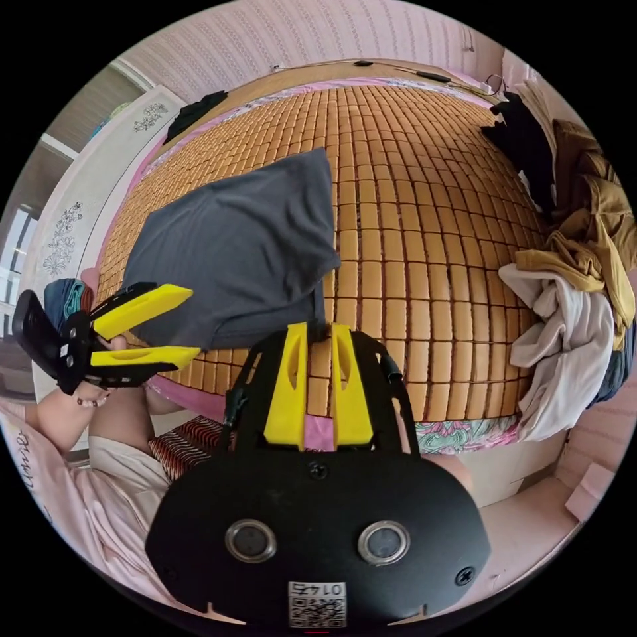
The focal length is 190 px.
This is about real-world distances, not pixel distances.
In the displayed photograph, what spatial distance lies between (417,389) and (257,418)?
162mm

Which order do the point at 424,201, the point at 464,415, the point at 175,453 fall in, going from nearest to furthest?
the point at 464,415
the point at 424,201
the point at 175,453

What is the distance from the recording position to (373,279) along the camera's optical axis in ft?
0.616

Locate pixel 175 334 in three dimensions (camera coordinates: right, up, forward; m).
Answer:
(-0.212, -0.012, 0.234)

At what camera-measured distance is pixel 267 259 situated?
0.217m

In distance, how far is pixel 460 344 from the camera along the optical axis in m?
0.158

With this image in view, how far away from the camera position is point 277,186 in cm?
22.8

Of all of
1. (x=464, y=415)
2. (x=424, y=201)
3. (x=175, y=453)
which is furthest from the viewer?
(x=175, y=453)

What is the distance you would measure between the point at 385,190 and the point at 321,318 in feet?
0.616

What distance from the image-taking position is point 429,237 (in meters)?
0.178

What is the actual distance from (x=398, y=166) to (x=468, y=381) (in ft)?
0.969

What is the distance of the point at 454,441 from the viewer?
15.3 cm

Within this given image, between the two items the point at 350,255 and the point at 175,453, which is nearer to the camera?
the point at 350,255

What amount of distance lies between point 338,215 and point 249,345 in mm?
193

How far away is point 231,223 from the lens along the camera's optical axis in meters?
0.239

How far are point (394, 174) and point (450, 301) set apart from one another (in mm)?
189

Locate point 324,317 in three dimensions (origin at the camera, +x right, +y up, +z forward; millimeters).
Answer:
(8, 9, 193)

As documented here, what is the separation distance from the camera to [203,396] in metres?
0.227

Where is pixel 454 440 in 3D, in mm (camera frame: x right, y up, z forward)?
(157, -130, 153)

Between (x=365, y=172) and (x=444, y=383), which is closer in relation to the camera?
(x=444, y=383)

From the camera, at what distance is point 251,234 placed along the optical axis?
0.746ft

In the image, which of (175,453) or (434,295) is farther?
(175,453)

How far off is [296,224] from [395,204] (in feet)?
0.421
